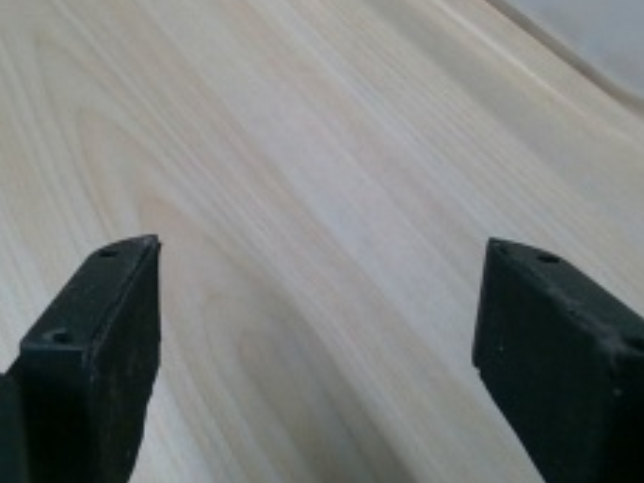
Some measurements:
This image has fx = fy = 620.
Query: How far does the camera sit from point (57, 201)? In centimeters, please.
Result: 17.5
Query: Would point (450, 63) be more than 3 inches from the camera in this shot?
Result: Yes.
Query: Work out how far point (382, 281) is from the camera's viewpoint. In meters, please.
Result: 0.160
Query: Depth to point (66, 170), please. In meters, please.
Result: 0.180
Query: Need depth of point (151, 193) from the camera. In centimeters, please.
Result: 17.5
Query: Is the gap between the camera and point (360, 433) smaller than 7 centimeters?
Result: No.
